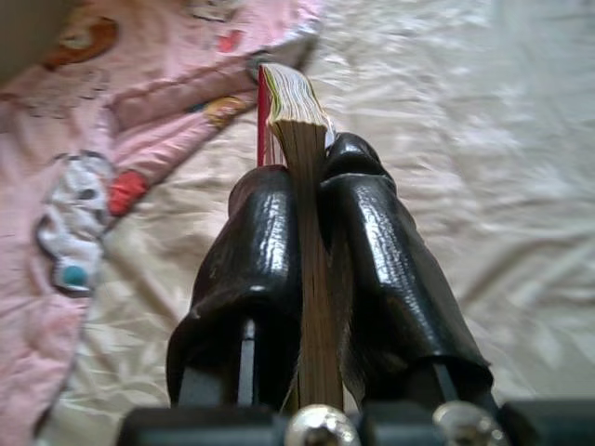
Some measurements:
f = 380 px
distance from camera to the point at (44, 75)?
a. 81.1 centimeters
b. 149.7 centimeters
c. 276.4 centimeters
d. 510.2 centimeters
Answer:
a.
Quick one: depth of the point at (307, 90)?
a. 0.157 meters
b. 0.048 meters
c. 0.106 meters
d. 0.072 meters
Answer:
c.
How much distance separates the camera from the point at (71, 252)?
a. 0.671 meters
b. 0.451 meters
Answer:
b.
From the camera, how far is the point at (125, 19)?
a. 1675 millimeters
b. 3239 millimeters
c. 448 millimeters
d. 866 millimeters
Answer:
d.
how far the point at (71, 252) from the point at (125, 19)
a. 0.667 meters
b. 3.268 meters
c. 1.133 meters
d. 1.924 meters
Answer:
a.
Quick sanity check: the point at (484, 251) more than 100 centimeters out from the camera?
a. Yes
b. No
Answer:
b.
